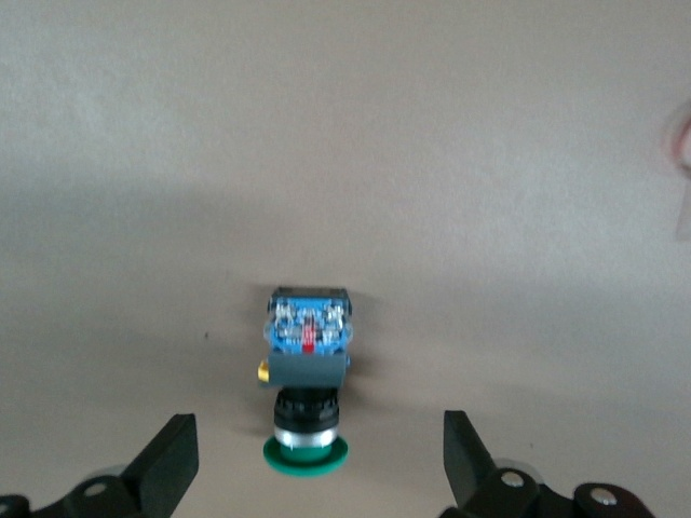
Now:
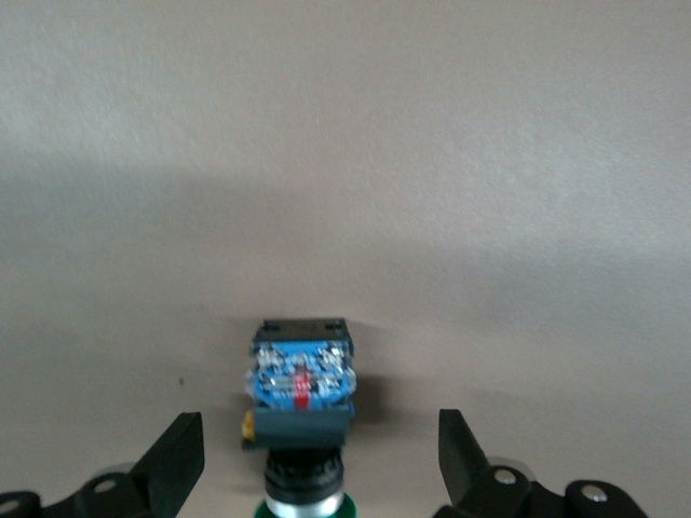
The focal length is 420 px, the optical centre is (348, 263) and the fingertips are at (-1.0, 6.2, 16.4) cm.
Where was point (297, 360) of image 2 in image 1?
[306, 314]
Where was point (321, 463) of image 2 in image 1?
[321, 401]
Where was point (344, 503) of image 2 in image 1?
[339, 441]
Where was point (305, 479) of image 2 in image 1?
[307, 412]
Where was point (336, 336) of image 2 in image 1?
[338, 296]
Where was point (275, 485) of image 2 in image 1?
[283, 417]
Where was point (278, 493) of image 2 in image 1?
[284, 424]
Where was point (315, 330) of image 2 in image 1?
[322, 292]
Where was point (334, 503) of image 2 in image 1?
[330, 436]
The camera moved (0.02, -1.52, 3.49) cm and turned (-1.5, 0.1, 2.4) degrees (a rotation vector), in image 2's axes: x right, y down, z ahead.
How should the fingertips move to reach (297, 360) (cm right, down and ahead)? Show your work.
In image 1: (306, 314)
Lens distortion: small
Without the rotation = (306, 314) rotated by (1.5, -0.1, -2.4) degrees = (307, 305)
Parallax in y = 305 - 360 = -55 px
Pixels from centre = 305 - 263 = 42 px
Depth = (focal length × move down - pixels from centre × move ahead) / parallax = (420 × (-1.52) - 42 × 3.49) / (-55) = (-638.4 - 146.58) / (-55) = -784.98 / (-55) = 14.3 cm
Right of the camera = (x - centre x) × depth / focal length = (297 - 348) × 14.3 / 420 = -1.7 cm
Down from the camera = (y - centre y) × depth / focal length = (360 - 263) × 14.3 / 420 = 3.3 cm
From the fingertips = (right, down, depth) - fingertips = (-1.7, 3.3, 14.3) - (-1.0, 6.2, 16.4) = (-0.7, -2.9, -2.1) cm
Between the fingers? no
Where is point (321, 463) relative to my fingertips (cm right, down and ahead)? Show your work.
In image 1: (321, 401)
Lens distortion: small
Without the rotation = (321, 401) rotated by (1.5, -0.1, -2.4) degrees = (326, 390)
Parallax in y = 390 - 463 = -73 px
Pixels from centre = 390 - 263 = 127 px
Depth = (focal length × move down - pixels from centre × move ahead) / parallax = (420 × (-1.52) - 127 × 3.49) / (-73) = (-638.4 - 443.23) / (-73) = -1081.63 / (-73) = 14.8 cm
Right of the camera = (x - centre x) × depth / focal length = (321 - 348) × 14.8 / 420 = -1.0 cm
Down from the camera = (y - centre y) × depth / focal length = (463 - 263) × 14.8 / 420 = 7.0 cm
From the fingertips = (right, down, depth) - fingertips = (-1.0, 7.0, 14.8) - (-1.0, 6.2, 16.4) = (0.0, 0.8, -1.6) cm
Between the fingers? yes
